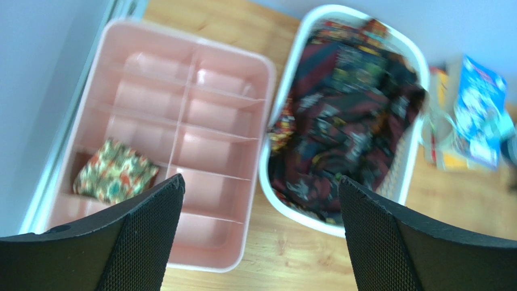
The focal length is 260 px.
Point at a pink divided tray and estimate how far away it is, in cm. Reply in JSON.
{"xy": [178, 91], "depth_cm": 41.7}
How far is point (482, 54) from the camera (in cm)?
48.7
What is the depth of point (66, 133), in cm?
39.0
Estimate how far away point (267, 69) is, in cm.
39.3
